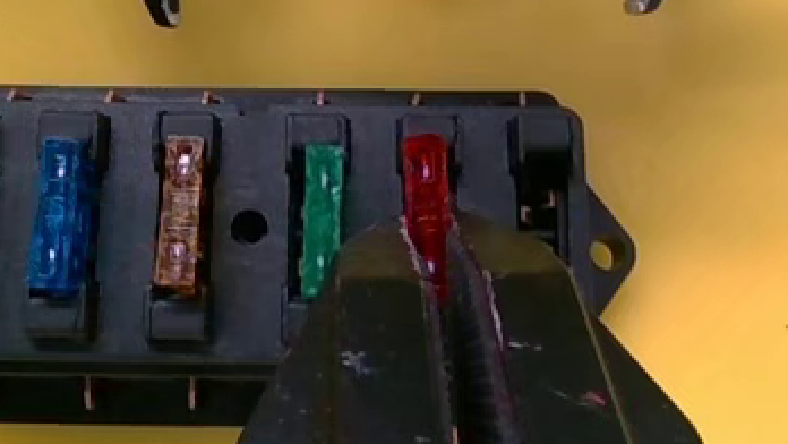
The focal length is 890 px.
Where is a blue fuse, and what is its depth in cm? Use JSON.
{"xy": [64, 232], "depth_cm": 12.0}
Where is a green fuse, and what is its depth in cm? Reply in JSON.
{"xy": [320, 157], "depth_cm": 12.3}
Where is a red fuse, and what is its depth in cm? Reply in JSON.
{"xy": [426, 152], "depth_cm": 11.4}
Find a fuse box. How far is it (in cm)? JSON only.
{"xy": [114, 250], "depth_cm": 12.5}
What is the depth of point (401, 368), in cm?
6.6
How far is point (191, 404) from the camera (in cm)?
13.3
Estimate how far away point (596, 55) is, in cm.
15.9
